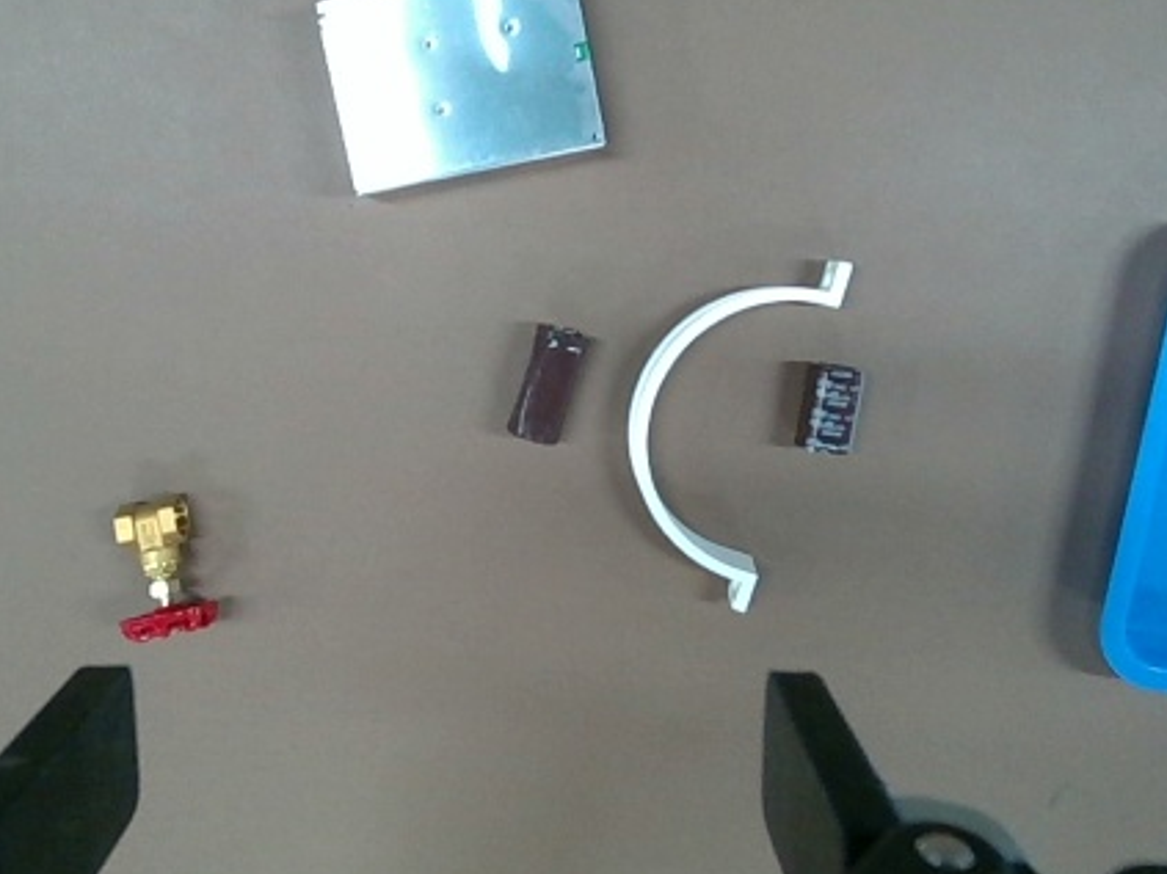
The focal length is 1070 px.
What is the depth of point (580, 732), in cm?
62.0
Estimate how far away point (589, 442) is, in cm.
60.1
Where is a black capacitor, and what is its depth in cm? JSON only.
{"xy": [820, 403], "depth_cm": 57.2}
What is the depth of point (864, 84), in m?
0.580
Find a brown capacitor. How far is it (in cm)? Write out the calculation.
Pixel: (553, 387)
Edge pixels: (530, 442), (566, 329)
Apparent size = √((566 - 530)² + (442 - 329)²) = 119 px
Actual size ≈ 6.3 cm
Depth = focal length × actual size / apparent size = 1070 × 6.3 / 119 = 56.6 cm
